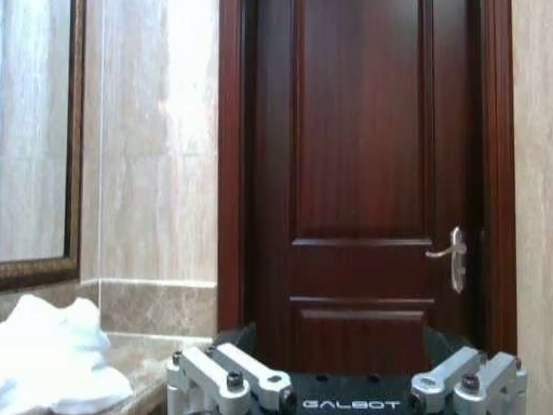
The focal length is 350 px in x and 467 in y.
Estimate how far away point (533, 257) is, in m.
0.932
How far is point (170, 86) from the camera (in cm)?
107.1
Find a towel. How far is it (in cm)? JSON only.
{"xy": [37, 372], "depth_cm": 57.9}
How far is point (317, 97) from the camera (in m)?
1.110
